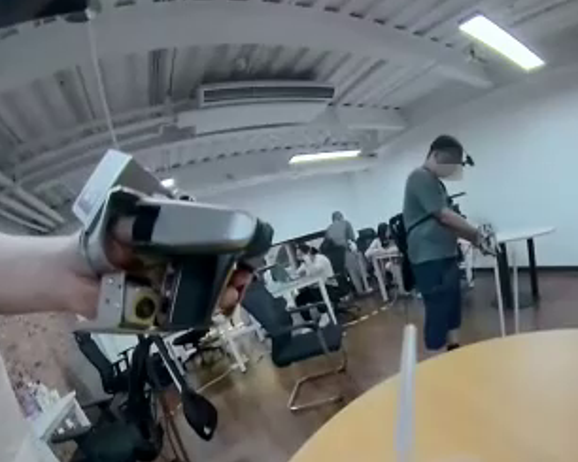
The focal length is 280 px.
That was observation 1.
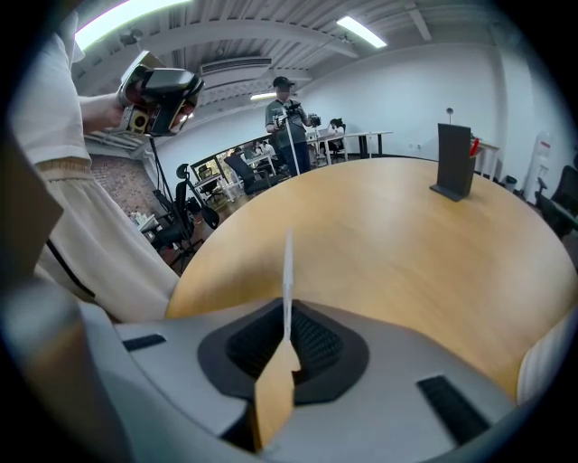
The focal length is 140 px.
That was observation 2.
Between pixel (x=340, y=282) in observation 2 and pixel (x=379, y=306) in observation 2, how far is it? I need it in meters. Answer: ~0.05m.
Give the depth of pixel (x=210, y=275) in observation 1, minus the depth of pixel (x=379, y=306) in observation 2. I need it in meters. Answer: 0.15m.
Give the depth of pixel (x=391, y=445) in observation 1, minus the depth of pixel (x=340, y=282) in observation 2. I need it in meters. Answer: 0.21m.
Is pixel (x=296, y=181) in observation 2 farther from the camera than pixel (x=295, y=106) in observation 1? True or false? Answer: False.
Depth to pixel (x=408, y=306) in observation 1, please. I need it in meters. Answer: ~3.56m.
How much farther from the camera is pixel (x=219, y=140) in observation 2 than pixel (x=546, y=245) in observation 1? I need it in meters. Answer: 1.31m.
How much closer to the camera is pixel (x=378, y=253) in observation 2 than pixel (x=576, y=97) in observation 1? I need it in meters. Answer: 2.09m.
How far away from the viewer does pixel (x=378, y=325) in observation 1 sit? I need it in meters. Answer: ~3.23m.
